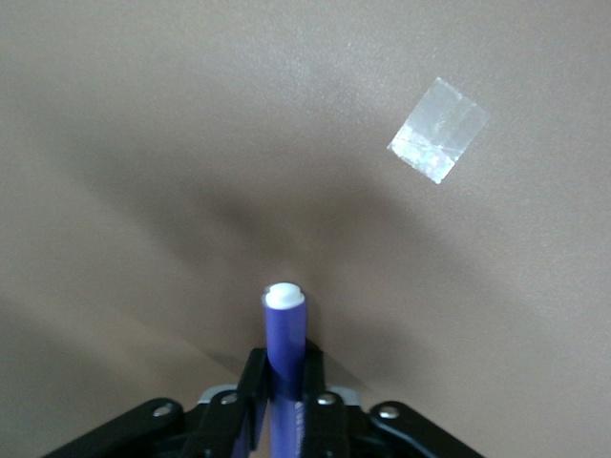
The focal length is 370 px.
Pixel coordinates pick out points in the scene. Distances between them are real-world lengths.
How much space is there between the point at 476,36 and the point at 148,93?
0.11m

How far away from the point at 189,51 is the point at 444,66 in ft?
0.29

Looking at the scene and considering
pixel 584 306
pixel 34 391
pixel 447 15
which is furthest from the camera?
pixel 34 391

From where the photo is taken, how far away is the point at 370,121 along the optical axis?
0.425 feet

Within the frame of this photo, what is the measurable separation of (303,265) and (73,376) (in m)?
0.12

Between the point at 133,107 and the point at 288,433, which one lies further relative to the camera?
the point at 288,433

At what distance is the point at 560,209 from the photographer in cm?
13.3

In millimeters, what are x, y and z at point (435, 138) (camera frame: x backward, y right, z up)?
(-130, 45, 33)

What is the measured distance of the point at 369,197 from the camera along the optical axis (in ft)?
0.45

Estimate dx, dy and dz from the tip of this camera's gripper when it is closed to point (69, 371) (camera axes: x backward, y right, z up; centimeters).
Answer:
(0.0, -9.7, 0.0)

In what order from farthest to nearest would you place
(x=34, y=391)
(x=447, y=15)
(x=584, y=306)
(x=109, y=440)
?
(x=34, y=391), (x=584, y=306), (x=447, y=15), (x=109, y=440)

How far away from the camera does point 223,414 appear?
11.0cm

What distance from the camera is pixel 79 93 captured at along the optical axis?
13.3cm

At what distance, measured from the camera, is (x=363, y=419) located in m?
0.12

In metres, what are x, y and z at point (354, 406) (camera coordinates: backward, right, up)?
(-0.124, 0.016, -0.059)

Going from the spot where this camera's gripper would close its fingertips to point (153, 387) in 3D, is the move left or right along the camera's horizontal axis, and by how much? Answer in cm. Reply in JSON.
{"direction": "left", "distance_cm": 5.9}

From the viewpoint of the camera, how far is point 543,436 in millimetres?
159

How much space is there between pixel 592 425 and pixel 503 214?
0.10m

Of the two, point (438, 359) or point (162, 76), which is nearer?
point (162, 76)

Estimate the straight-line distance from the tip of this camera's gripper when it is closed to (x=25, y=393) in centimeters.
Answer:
12.0

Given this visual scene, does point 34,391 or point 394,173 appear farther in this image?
point 34,391

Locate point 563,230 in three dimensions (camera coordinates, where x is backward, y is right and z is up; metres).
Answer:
(-0.135, 0.094, 0.001)

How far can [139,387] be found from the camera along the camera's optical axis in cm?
16.4

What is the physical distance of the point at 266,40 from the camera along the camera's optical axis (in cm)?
12.5

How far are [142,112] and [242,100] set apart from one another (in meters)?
0.04

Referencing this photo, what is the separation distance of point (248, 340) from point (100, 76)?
0.376 feet

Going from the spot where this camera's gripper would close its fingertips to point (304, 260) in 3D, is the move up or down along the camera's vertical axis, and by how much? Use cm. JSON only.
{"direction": "up", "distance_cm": 5.2}
